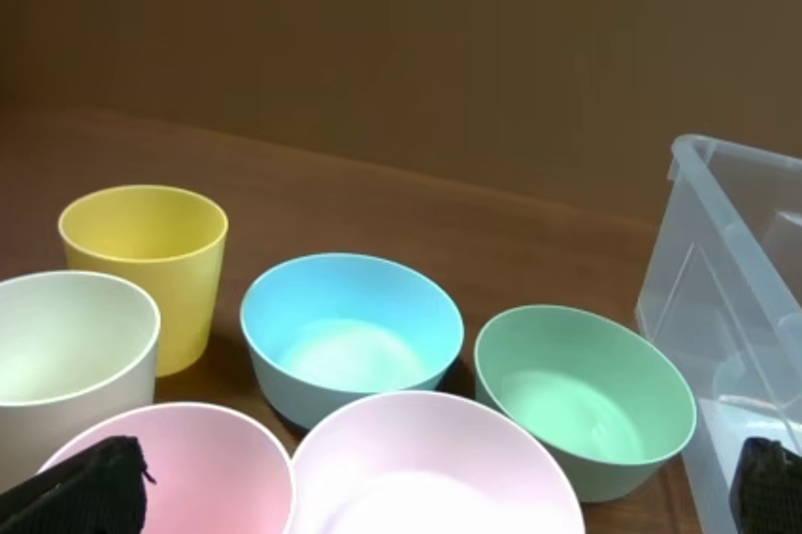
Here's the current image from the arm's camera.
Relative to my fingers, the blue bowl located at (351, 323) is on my left.
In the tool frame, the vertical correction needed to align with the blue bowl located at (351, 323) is 14.0 cm down.
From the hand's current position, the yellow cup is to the left.
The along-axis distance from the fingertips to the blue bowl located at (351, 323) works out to 25.7 cm.
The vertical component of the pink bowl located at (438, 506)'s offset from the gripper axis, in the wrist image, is 15.8 cm down.
